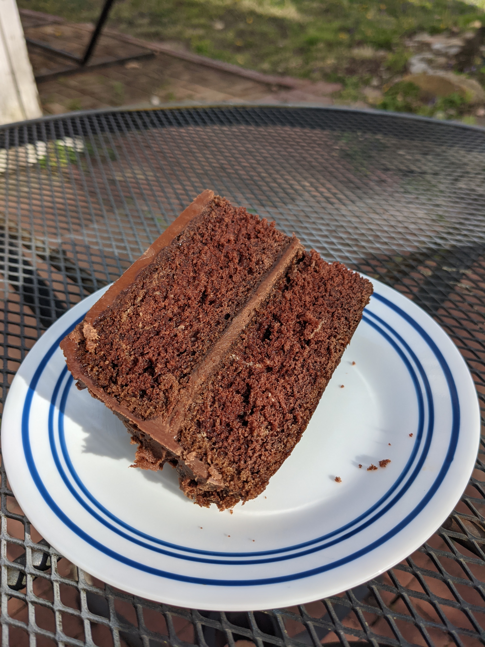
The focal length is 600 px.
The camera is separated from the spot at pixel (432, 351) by 216 mm.
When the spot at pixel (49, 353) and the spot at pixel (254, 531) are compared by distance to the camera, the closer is the spot at pixel (254, 531).
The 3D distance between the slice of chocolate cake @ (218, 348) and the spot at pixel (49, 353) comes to 61 mm.
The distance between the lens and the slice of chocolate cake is 216 mm.
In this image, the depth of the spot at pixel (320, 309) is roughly 230 mm.
